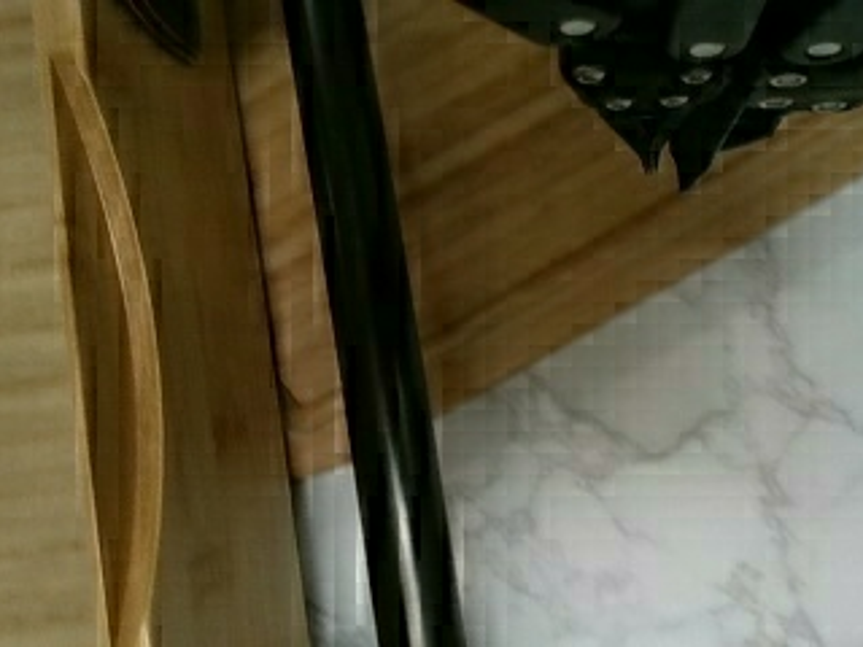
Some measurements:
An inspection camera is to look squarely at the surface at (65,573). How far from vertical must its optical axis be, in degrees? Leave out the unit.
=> 2
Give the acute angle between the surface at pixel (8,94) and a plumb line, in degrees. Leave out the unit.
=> 89
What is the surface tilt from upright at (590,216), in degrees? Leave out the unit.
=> 85
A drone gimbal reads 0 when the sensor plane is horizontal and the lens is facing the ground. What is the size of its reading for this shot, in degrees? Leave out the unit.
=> 12
